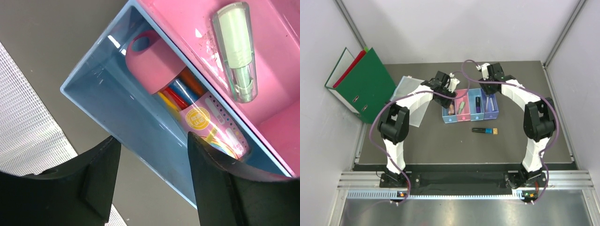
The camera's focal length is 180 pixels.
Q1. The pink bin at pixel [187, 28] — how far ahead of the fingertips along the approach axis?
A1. The pink bin at pixel [187, 28] is 82 mm ahead.

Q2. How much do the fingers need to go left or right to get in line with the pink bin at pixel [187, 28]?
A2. Roughly 30 mm right.

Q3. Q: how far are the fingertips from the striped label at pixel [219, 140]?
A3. The gap is 55 mm.

